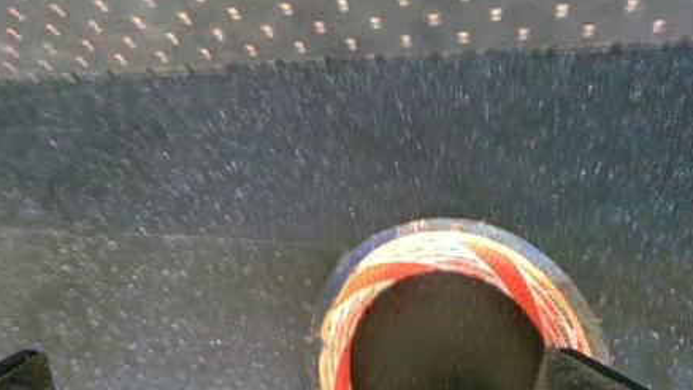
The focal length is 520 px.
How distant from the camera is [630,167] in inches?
8.68

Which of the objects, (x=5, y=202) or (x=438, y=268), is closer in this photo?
(x=438, y=268)

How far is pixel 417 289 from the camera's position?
21.7 centimetres

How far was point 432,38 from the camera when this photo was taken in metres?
0.246

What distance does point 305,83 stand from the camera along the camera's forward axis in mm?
266

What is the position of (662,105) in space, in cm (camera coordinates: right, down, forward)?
(12.9, -3.7, 22.8)

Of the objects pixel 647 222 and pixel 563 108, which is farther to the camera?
pixel 563 108

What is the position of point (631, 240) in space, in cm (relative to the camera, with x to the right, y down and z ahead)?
(10.8, 1.7, 21.0)

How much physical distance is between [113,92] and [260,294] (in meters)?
0.154

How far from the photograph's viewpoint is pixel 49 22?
0.849ft

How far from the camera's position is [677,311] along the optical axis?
0.650 feet

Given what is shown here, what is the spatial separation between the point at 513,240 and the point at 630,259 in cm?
6.8

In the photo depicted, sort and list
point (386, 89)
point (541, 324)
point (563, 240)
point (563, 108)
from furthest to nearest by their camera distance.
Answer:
point (386, 89), point (563, 108), point (563, 240), point (541, 324)

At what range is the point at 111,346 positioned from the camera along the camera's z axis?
230 mm

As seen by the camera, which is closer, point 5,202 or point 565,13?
point 565,13

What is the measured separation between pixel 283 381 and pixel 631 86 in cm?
19.3

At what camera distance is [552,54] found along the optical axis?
0.246m

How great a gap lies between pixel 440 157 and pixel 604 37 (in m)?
0.088

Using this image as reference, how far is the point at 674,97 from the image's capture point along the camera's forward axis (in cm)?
22.8

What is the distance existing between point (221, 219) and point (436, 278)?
0.339ft

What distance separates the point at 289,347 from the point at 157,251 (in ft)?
0.270

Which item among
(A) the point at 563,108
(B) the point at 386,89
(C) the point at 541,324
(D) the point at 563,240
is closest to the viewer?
(C) the point at 541,324

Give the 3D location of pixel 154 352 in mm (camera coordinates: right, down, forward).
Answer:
(-87, 71, 226)
